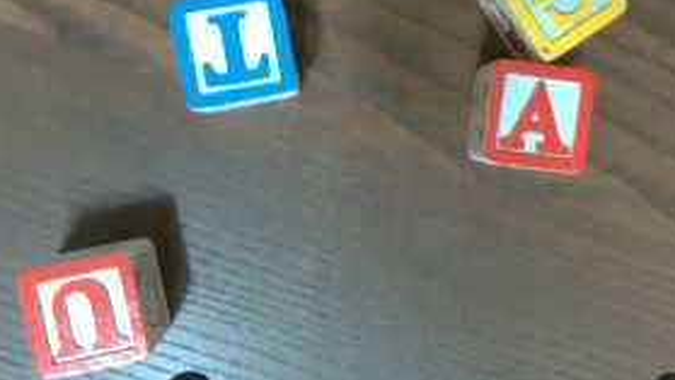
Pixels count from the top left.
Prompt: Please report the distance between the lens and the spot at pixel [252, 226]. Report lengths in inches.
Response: approx. 9.9 in

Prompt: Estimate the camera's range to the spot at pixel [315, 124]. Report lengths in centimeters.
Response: approx. 24.9 cm

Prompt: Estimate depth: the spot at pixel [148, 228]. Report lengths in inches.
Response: approx. 9.9 in

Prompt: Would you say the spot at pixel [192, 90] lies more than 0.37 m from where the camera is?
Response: no

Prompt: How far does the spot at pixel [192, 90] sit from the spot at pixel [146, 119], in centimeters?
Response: approx. 3.6 cm

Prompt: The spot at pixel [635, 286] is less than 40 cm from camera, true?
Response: yes

